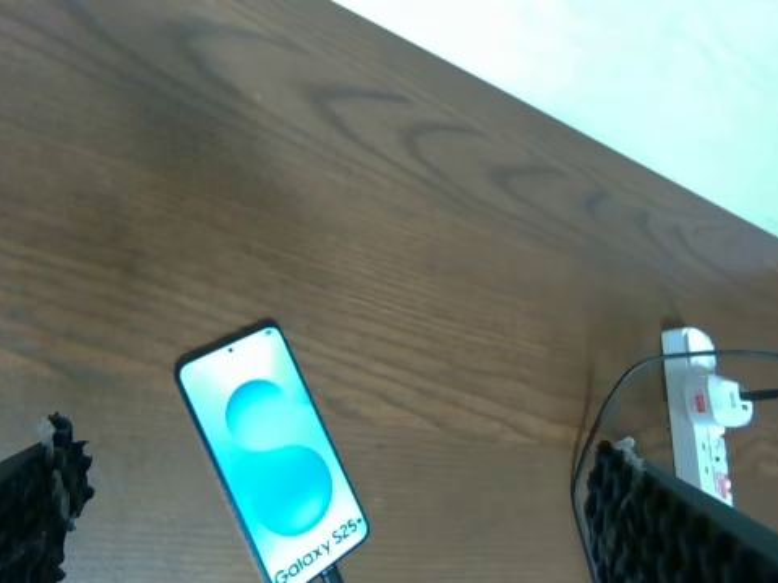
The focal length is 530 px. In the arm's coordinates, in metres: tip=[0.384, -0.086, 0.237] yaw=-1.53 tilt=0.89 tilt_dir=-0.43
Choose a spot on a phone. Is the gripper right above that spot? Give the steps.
Phone: pixel (240, 379)
Where the gripper would land: (126, 462)
Error right in the picture ~ 0.060 m
Error up in the picture ~ 0.051 m
Picture right, in the arm's axes = (cos(yaw), sin(yaw)) = (cos(-1.53), sin(-1.53)) = (0.041, -0.999)
Picture up, in the arm's axes = (-sin(yaw), cos(yaw)) = (0.999, 0.041)
Move = error right * picture right + error up * picture up = 0.060 * (0.041, -0.999) + 0.051 * (0.999, 0.041) = (0.053, -0.058) m
Target = tip + move = (0.384, -0.086) + (0.053, -0.058) = (0.437, -0.144) m
Distance to move = sqrt(0.053**2 + (-0.058)**2) = 0.079 m
Lined up (within 0.02 m)? 0.079 >= 0.02, so no
